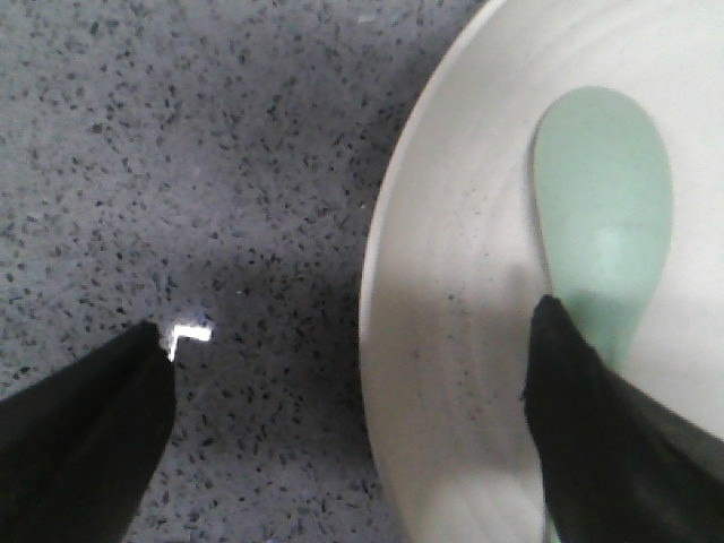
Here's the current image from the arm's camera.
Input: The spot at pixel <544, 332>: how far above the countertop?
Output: 4.9 cm.
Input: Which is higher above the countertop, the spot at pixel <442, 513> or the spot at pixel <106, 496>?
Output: The spot at pixel <106, 496>.
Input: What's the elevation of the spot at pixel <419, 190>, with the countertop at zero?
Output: 2.2 cm.
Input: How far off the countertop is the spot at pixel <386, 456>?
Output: 2.8 cm.
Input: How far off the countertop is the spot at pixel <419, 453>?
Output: 1.7 cm.
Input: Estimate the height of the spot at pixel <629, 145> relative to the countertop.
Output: 1.8 cm.
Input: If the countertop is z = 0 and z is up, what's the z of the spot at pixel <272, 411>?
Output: 0.0 cm.
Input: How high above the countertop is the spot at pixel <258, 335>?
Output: 0.0 cm.
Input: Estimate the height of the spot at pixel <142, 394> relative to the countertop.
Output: 6.4 cm.
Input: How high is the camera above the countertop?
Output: 15.6 cm.
